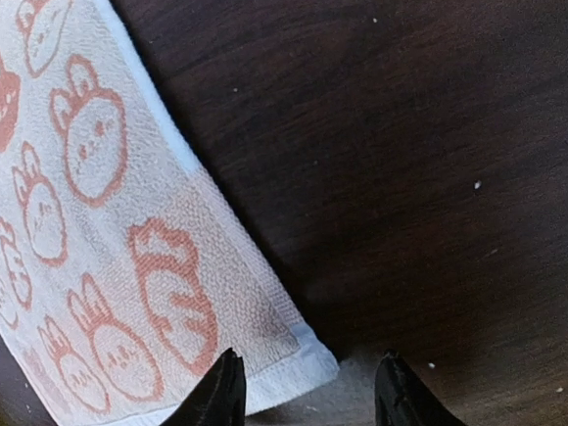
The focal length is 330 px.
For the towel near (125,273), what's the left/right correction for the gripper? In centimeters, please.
7.4 cm to the left.

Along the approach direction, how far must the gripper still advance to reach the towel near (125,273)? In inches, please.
About 1.3 in.

